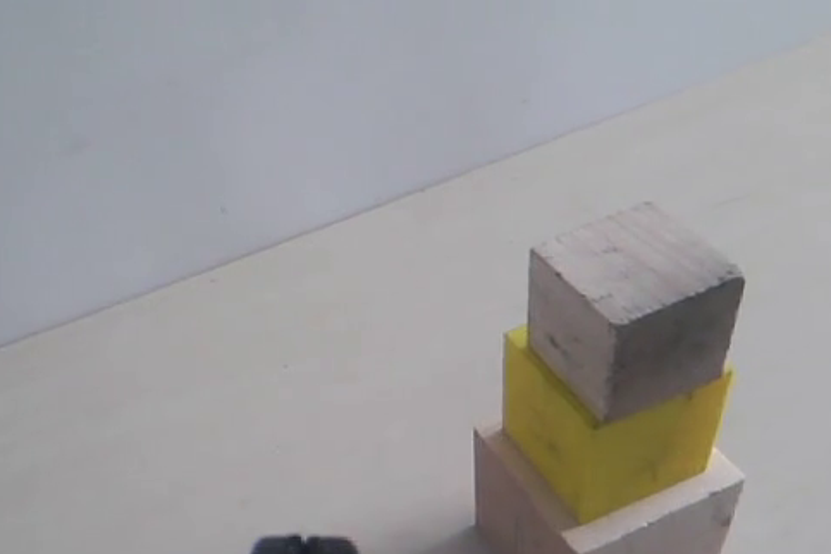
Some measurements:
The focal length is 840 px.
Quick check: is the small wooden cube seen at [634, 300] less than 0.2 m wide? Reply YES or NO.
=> YES.
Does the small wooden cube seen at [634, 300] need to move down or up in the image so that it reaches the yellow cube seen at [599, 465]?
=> Down.
